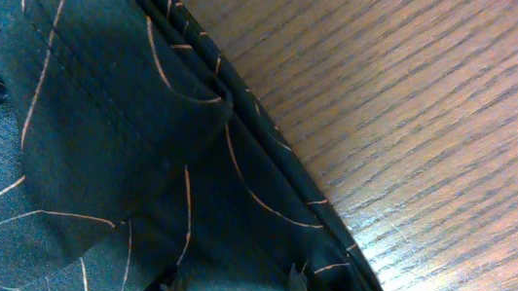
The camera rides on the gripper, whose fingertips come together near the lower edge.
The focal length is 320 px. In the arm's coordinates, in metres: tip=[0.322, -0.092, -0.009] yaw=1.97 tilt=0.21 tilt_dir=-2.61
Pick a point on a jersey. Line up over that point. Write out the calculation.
Jersey: at (100, 127)
Where the gripper would land: (233, 286)
Offset right in the image ≈ -0.038 m
Offset up in the image ≈ 0.048 m
Image right, in the arm's axes = (cos(yaw), sin(yaw)) = (cos(1.97), sin(1.97)) = (-0.389, 0.921)
Image up, in the arm's axes = (-sin(yaw), cos(yaw)) = (-0.921, -0.389)
Move = offset right * image right + offset up * image up = -0.038 * (-0.389, 0.921) + 0.048 * (-0.921, -0.389) = (-0.029, -0.054) m
Target = tip + move = (0.322, -0.092) + (-0.029, -0.054) = (0.293, -0.146) m
Length of the move = sqrt((-0.029)^2 + (-0.054)^2) = 0.061 m
Already lined up (within 0.02 m)? 0.061 >= 0.02, so no
